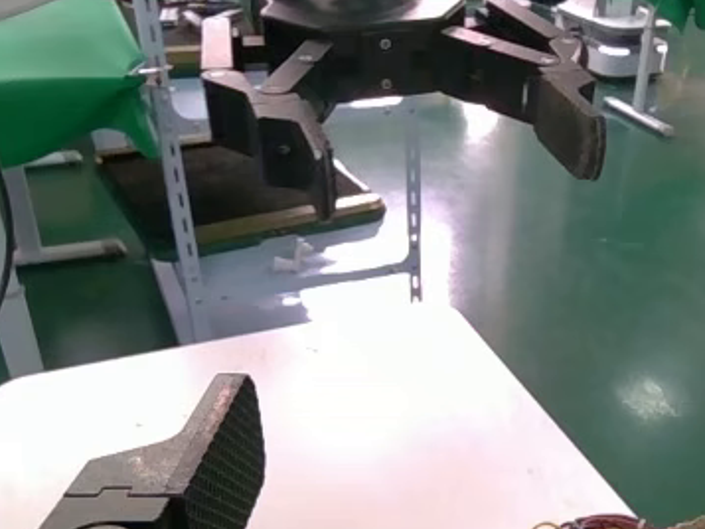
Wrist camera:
I want to know how far pixel (536, 370) is from the camera. Report lengths in cm. Round it.
=> 214
Does the gap between the lens and pixel (593, 227) exceed 660 centimeters?
=> no
Pixel (465, 285) is how far from pixel (696, 226), in cm? Round it.
=> 87
Is it the case that pixel (607, 391) lies farther from the camera than pixel (597, 237)?
=> no
Distance of pixel (465, 285) from the lens, in cm? Round it.
=> 254
Distance of pixel (682, 403) from the lens, in cm? Round it.
=> 198
Tell me how far into the scene pixel (696, 226) sits, measured from the camera. Report lengths in cm. Round it.
=> 277
